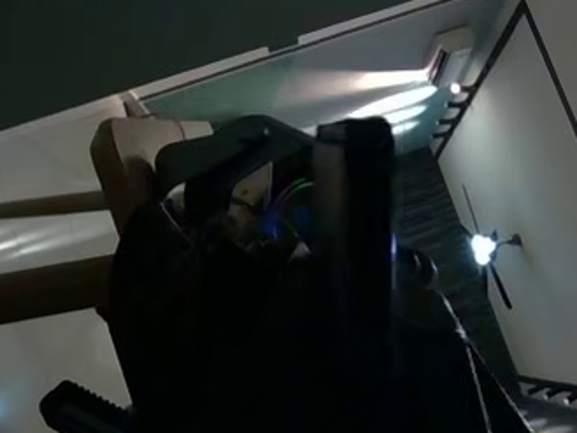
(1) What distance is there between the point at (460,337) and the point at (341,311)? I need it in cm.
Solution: 1.4 cm
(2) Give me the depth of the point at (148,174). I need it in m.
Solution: 0.630 m
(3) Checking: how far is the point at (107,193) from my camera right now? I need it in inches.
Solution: 22.5 in
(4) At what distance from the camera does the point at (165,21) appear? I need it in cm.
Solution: 32.9 cm
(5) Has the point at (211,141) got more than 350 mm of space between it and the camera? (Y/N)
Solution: Y
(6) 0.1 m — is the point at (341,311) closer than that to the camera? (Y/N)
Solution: Y
